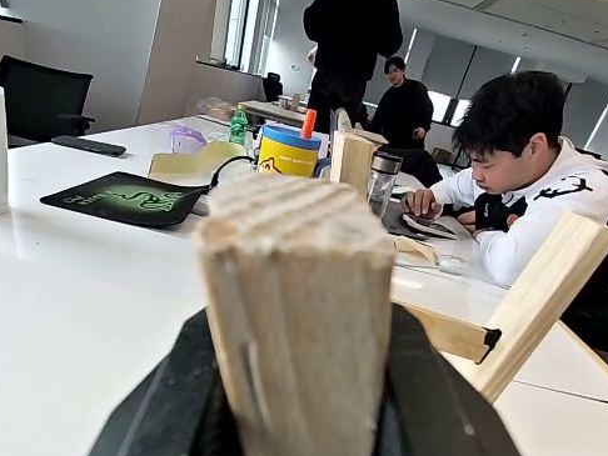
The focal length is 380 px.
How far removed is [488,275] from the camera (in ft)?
2.714

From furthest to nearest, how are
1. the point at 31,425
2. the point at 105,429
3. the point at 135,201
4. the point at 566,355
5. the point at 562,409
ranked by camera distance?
the point at 135,201, the point at 566,355, the point at 562,409, the point at 31,425, the point at 105,429

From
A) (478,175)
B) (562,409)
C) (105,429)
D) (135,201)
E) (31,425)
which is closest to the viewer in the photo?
(105,429)

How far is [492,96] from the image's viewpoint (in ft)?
2.953

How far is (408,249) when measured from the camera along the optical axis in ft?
2.761

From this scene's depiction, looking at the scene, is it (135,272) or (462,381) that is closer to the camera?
(462,381)

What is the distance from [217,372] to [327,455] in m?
0.024

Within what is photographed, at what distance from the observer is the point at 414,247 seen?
32.88 inches

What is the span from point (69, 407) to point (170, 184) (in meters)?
0.676

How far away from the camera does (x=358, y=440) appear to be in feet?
0.195

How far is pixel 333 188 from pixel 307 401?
0.041 metres

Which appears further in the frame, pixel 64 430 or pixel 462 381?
pixel 64 430

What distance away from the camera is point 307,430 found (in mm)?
59

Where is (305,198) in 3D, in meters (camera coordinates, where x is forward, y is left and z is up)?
(0.072, 0.000, 0.005)

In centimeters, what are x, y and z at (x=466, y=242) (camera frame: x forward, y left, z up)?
(102.4, -43.4, -4.3)

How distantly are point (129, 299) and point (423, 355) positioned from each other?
17.35 inches

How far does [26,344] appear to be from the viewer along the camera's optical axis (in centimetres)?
33.5

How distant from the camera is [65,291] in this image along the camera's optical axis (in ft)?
1.395

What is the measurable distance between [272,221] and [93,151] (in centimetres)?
108.7

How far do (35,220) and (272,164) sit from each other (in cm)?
36.9

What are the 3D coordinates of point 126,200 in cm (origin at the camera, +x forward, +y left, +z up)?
(74.2, 34.2, 5.1)

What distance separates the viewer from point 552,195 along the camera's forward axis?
0.841 m
